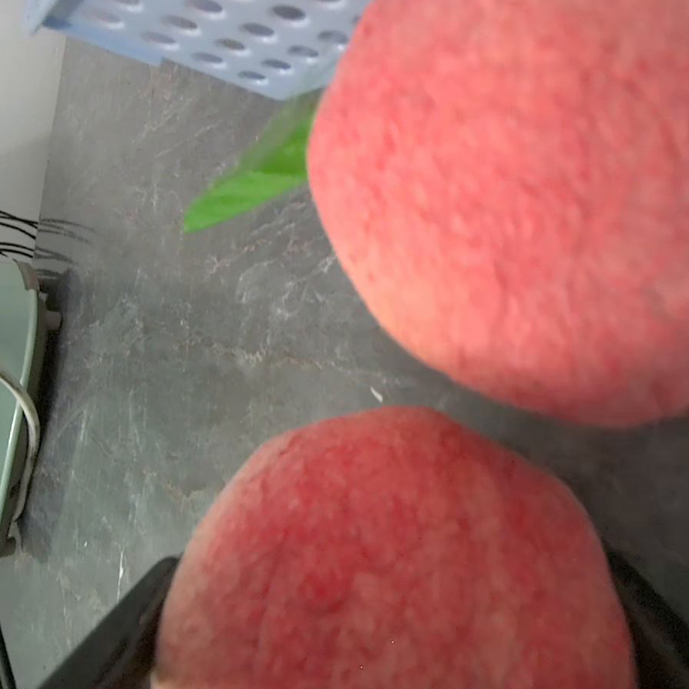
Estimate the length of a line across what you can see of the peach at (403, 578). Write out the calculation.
Real span: about 6.2 cm
Opposite edges: (174, 578), (610, 578)
Span in the image = 610 - 174 = 436 px
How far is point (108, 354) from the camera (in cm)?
31.3
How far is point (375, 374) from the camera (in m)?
0.15
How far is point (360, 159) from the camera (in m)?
0.07
